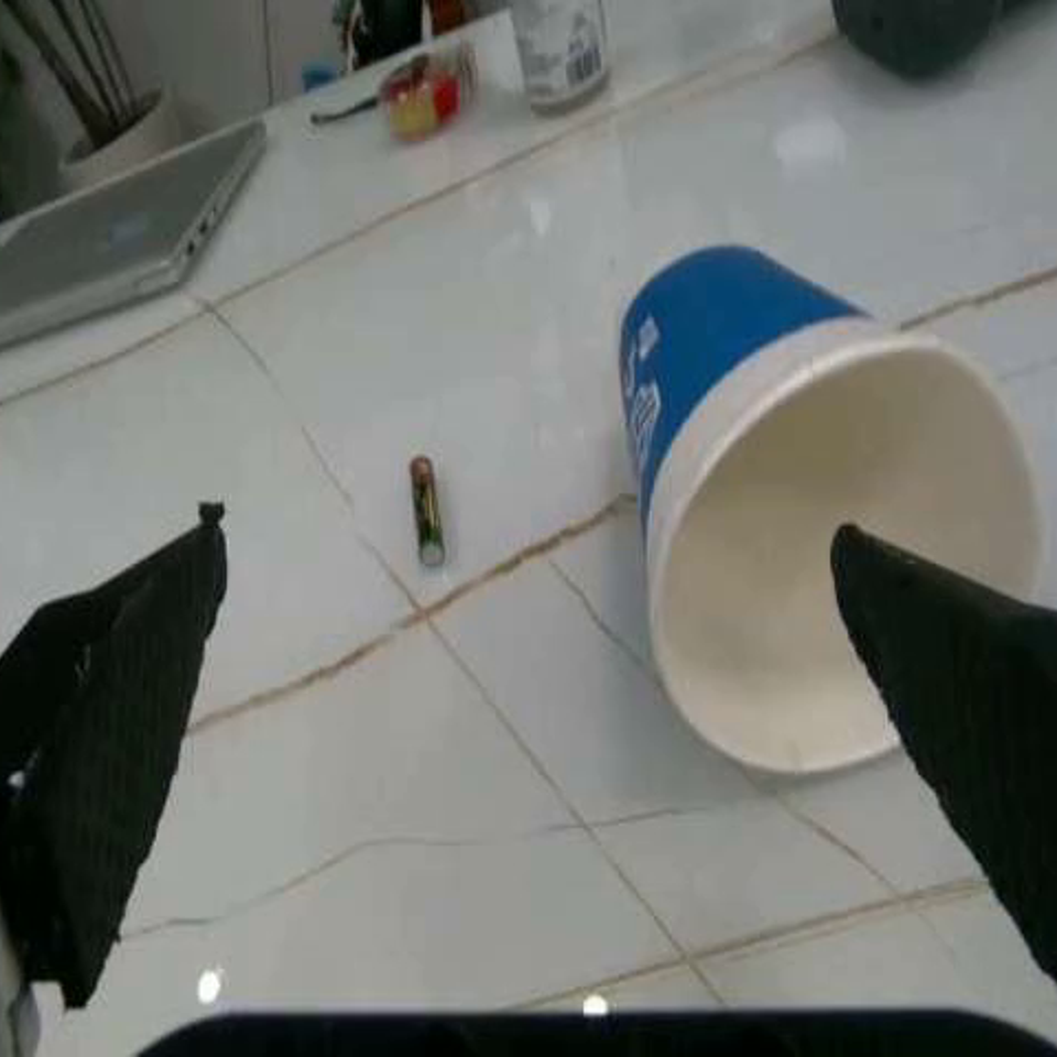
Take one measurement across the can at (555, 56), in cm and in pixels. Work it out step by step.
True span: about 5.3 cm
Opposite edges: (520, 56), (606, 56)
Apparent span = 606 - 520 = 86 px
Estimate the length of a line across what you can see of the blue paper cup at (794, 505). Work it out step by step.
True span: about 8.3 cm
Opposite edges: (644, 523), (1031, 479)
Apparent span = sqrt((1031 - 644)^2 + (523 - 479)^2) = 389 px
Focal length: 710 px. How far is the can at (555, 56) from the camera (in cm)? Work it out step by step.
Distance = focal length * true span / apparent span = 710 * 5.3 / 86 = 43.8 cm
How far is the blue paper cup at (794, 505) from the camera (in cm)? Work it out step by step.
Distance = focal length * true span / apparent span = 710 * 8.3 / 389 = 15.1 cm
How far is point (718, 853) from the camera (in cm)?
18.3
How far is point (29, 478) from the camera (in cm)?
43.8
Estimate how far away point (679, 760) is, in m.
0.200
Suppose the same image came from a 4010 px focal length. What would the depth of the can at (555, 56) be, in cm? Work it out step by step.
Distance = focal length * true span / apparent span = 4010 * 5.3 / 86 = 247.1 cm
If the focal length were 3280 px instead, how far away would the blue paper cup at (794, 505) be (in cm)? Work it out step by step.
Distance = focal length * true span / apparent span = 3280 * 8.3 / 389 = 70.0 cm
